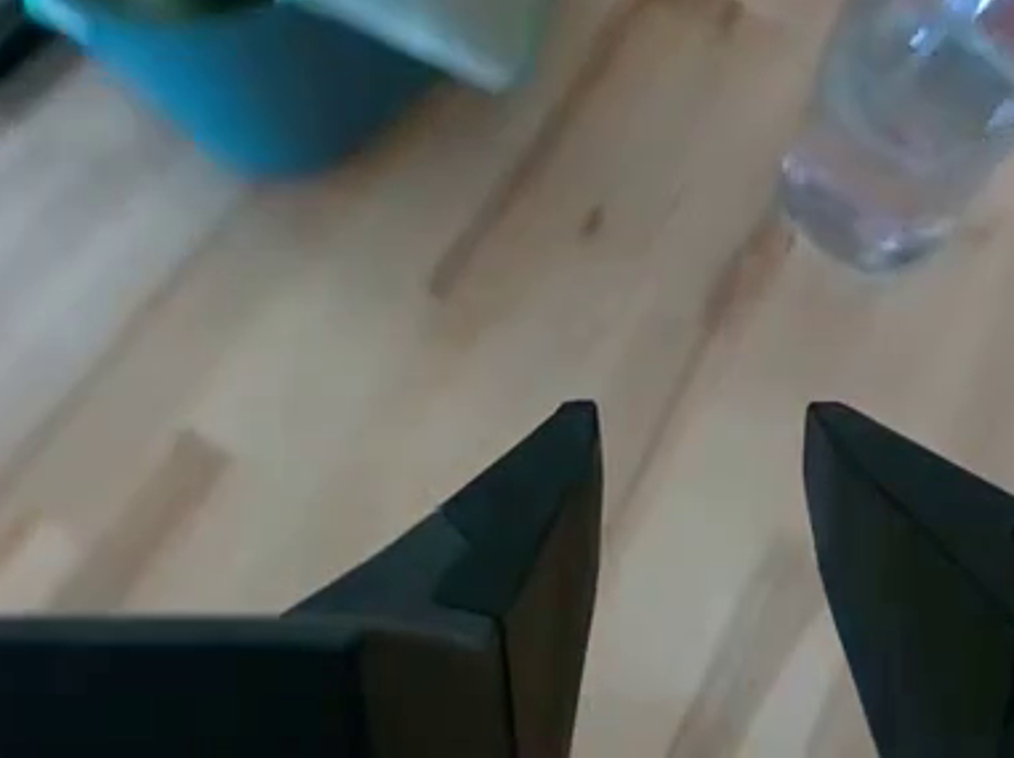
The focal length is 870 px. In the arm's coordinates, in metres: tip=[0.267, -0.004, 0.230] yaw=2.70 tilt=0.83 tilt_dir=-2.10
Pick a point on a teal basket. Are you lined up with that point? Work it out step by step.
Teal basket: pixel (280, 89)
Going straight down, the gripper lands at: (597, 633)
Offset right in the picture: about -0.127 m
Offset up in the picture: about 0.184 m
Picture right, in the arm's axes = (cos(yaw), sin(yaw)) = (cos(2.70), sin(2.70)) = (-0.904, 0.427)
Picture up, in the arm's axes = (-sin(yaw), cos(yaw)) = (-0.427, -0.904)
Move = offset right * picture right + offset up * picture up = -0.127 * (-0.904, 0.427) + 0.184 * (-0.427, -0.904) = (0.036, -0.221) m
Goal = tip + move = (0.267, -0.004) + (0.036, -0.221) = (0.303, -0.225) m
Distance to move = sqrt(0.036^2 + (-0.221)^2) = 0.224 m
Lined up (within 0.02 m)? 0.224 >= 0.02, so no
